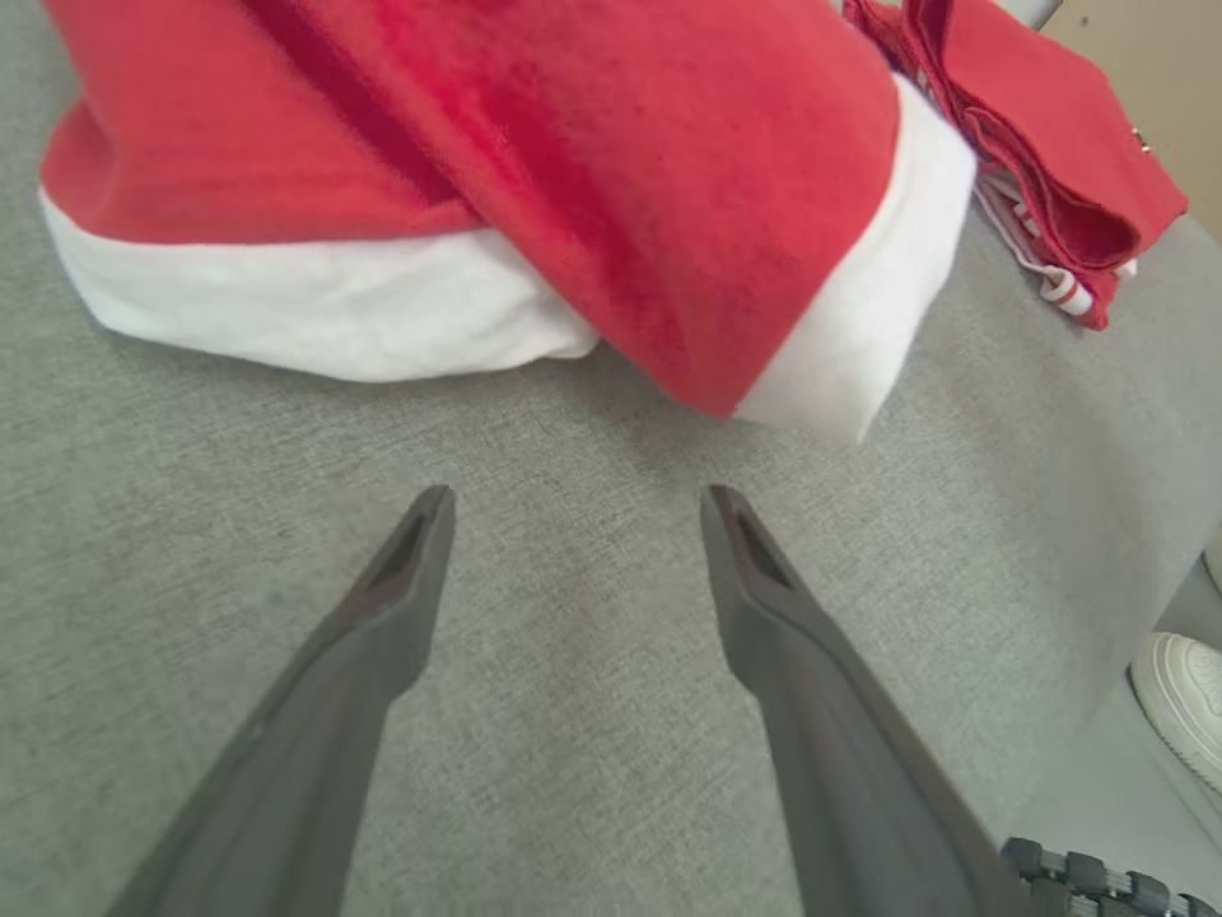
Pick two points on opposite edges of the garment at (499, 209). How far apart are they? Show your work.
True size ≈ 16.4 cm
Opposite edges: (43, 199), (964, 220)
Size in pixels = √((964 - 43)² + (220 - 199)²) = 921 px
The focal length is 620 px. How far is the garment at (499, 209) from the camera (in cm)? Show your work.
Distance from the camera = focal length · true size / size in pixels = 620 · 16.4 / 921 = 11.0 cm
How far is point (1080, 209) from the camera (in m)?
0.23
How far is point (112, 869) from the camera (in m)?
0.09
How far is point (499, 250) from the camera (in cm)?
12.0
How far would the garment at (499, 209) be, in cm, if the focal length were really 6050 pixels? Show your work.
Distance from the camera = focal length · true size / size in pixels = 6050 · 16.4 / 921 = 107.7 cm
